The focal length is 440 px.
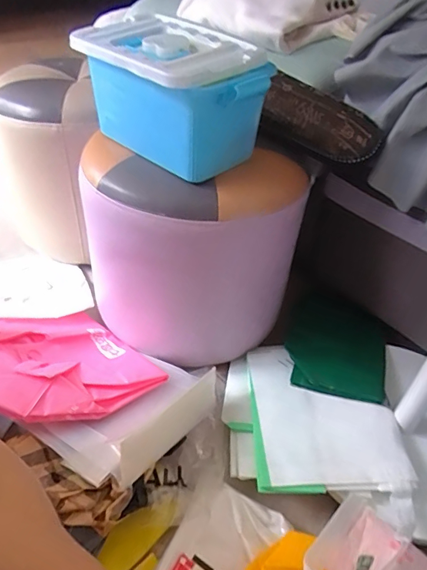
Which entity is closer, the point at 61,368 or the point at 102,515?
the point at 102,515

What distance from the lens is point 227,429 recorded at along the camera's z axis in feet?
2.275

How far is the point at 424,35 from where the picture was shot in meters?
0.575

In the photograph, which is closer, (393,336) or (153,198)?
(153,198)

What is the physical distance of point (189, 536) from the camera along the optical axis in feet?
1.874

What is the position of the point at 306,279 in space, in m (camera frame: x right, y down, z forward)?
(0.196, -0.011, 0.940)

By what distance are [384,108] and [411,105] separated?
5.5 centimetres

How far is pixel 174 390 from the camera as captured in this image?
720 millimetres

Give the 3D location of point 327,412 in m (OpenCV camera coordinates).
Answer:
(0.178, 0.200, 0.696)

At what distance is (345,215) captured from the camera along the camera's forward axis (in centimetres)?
80.5

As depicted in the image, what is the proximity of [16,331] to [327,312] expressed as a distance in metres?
0.594

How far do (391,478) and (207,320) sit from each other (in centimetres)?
34.0

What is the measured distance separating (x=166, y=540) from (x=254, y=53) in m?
0.645

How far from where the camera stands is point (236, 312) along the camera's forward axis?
0.704 m

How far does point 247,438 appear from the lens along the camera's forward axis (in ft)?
2.213

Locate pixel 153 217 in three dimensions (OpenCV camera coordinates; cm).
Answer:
(-8.3, -9.3, 61.0)

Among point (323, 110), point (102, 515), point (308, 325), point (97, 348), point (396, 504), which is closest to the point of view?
point (102, 515)

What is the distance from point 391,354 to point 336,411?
0.701 ft

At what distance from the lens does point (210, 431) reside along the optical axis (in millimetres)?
699

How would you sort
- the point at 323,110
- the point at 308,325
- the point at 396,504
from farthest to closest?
the point at 308,325 → the point at 323,110 → the point at 396,504

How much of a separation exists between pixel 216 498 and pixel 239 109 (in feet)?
1.716

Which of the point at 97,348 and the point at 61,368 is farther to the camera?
the point at 97,348

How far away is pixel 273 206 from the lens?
61.6 cm
